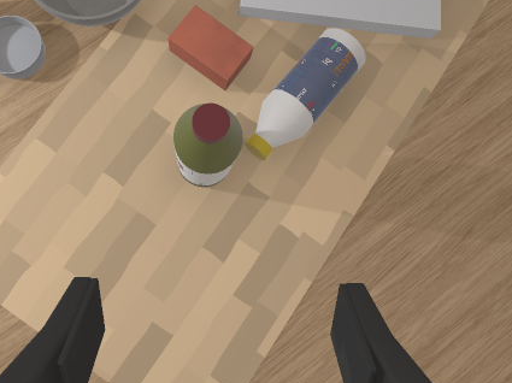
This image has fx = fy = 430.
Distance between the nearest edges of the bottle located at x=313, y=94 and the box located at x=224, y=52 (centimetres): 4.5
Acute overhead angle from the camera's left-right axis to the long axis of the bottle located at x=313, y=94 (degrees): 50
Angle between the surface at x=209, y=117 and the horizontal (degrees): 0
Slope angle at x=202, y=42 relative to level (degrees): 0
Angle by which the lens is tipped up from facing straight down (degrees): 11
